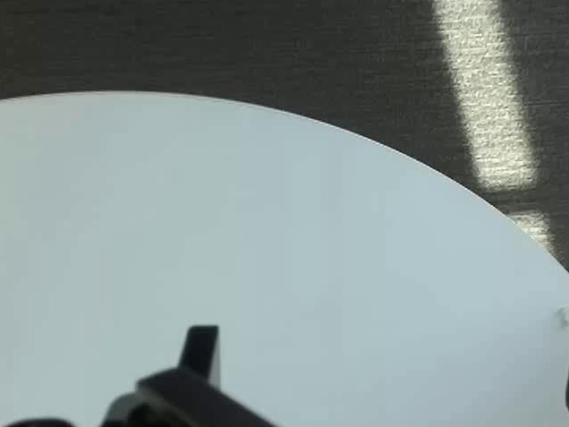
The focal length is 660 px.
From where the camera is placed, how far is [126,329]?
49.3 cm

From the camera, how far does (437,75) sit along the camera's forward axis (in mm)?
1285

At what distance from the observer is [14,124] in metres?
0.449

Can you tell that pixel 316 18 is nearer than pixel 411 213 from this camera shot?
No

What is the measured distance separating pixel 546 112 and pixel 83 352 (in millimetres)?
1117

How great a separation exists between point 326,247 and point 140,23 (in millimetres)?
848

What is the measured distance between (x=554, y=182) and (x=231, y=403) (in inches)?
54.51

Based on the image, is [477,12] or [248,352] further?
[477,12]

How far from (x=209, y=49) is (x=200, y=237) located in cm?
81.2

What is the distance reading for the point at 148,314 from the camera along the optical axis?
49.2 cm

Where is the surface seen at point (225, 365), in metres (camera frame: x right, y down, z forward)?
(-0.047, 0.120, 0.509)

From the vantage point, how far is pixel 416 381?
53.3 centimetres

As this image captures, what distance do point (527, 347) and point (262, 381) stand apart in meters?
0.220

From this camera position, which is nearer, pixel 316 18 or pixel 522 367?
pixel 522 367

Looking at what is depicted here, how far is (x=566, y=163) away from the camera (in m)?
1.363

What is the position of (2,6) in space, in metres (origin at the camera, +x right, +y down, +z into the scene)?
(-0.495, -0.361, 1.171)

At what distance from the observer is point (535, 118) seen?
1331mm

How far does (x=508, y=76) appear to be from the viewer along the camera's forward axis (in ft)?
4.273

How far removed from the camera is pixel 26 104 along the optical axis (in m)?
0.446

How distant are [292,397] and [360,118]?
2.763 ft

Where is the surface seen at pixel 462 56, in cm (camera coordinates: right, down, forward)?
(33.8, -29.7, 128.2)
